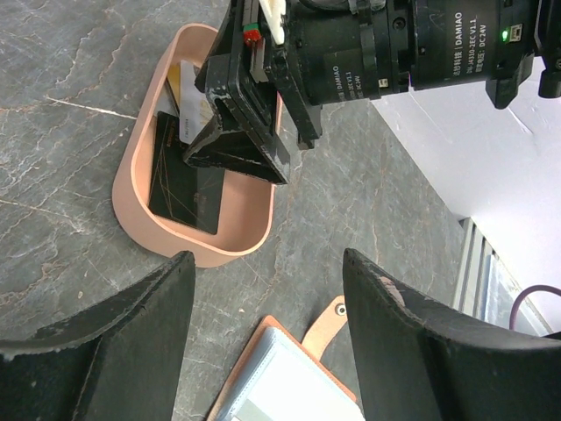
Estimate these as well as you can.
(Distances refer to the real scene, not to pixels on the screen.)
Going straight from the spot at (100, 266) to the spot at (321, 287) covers 18.7 cm.
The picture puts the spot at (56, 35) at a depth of 26.0 cm.
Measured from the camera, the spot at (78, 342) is 6.5 cm away.
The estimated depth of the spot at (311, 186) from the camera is 38.3 cm.
